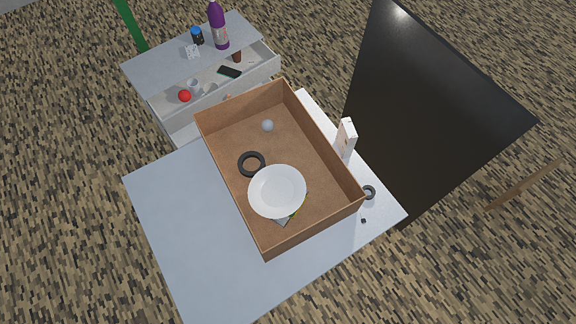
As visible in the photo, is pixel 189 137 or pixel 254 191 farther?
pixel 189 137

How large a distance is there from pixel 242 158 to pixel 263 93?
0.950 feet

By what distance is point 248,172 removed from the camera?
1.258m

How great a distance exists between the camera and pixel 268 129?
1.333 m

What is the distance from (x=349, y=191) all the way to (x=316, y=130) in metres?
0.264

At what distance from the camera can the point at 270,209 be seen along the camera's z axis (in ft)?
3.778

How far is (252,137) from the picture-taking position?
4.462 ft

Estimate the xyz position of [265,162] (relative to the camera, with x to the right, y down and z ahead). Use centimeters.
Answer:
(-9.2, 0.4, 130.4)

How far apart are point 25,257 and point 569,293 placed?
3.420 meters

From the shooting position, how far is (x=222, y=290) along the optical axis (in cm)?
108.3

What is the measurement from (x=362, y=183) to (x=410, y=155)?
46.0 centimetres

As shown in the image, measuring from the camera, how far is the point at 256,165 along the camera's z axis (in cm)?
129.8

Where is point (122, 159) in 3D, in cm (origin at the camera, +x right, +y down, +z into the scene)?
(-122.8, -1.7, 233.6)

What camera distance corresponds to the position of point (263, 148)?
4.380ft

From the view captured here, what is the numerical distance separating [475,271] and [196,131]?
79.53 inches

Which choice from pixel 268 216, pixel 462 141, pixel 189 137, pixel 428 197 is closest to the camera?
pixel 268 216

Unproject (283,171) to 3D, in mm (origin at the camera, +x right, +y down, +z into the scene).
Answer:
(-17, 37, 1214)

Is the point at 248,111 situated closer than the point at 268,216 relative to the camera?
No

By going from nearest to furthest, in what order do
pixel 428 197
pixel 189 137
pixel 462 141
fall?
pixel 462 141 → pixel 428 197 → pixel 189 137

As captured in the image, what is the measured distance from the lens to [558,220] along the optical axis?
213.8 cm

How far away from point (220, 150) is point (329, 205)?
51.1cm

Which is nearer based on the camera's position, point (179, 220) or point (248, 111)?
point (179, 220)

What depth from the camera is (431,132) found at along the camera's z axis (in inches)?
53.75
